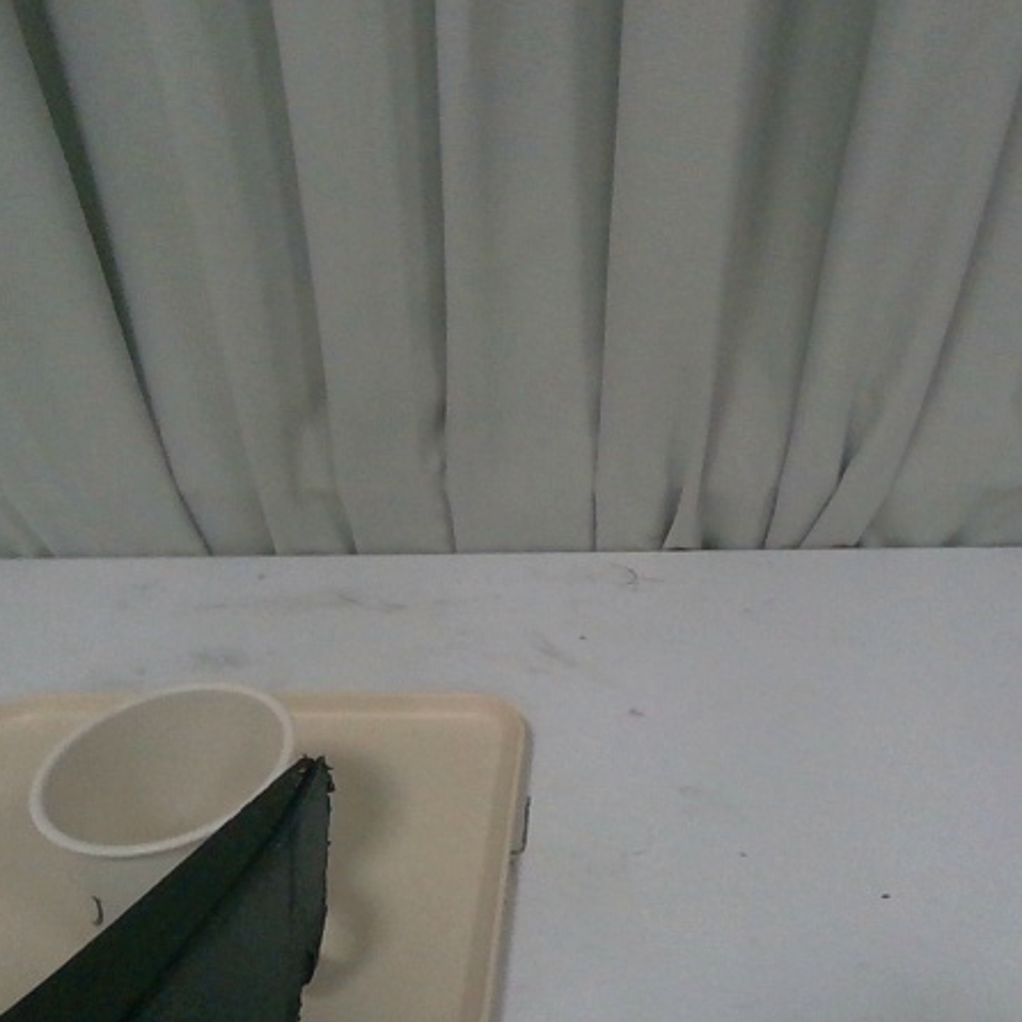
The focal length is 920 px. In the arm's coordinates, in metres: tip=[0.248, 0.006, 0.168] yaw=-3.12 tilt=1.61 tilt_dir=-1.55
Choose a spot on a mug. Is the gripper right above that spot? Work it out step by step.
Mug: at (163, 766)
Going straight down, the gripper lands: below the image
Gap right in the image ≈ -0.199 m
Gap up in the image ≈ 0.228 m
Image right, in the arm's axes = (cos(yaw), sin(yaw)) = (cos(-3.12), sin(-3.12)) = (-1.000, -0.022)
Image up, in the arm's axes = (-sin(yaw), cos(yaw)) = (0.022, -1.000)
Move = gap right × image right + gap up × image up = -0.199 × (-1.000, -0.022) + 0.228 × (0.022, -1.000) = (0.204, -0.224) m
Target = tip + move = (0.248, 0.006) + (0.204, -0.224) = (0.452, -0.218) m
Length of the move = √(0.204² + (-0.224)²) = 0.303 m
Lined up (within 0.02 m)? 0.303 ≥ 0.02, so no
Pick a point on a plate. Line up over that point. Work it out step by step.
Plate: at (431, 867)
Going straight down, the gripper lands: below the image
Gap right in the image ≈ -0.086 m
Gap up in the image ≈ 0.224 m
Image right, in the arm's axes = (cos(yaw), sin(yaw)) = (cos(-3.12), sin(-3.12)) = (-1.000, -0.022)
Image up, in the arm's axes = (-sin(yaw), cos(yaw)) = (0.022, -1.000)
Move = gap right × image right + gap up × image up = -0.086 × (-1.000, -0.022) + 0.224 × (0.022, -1.000) = (0.091, -0.222) m
Target = tip + move = (0.248, 0.006) + (0.091, -0.222) = (0.339, -0.216) m
Length of the move = √(0.091² + (-0.222)²) = 0.240 m
Lined up before the move (within 0.02 m)? 0.240 ≥ 0.02, so no
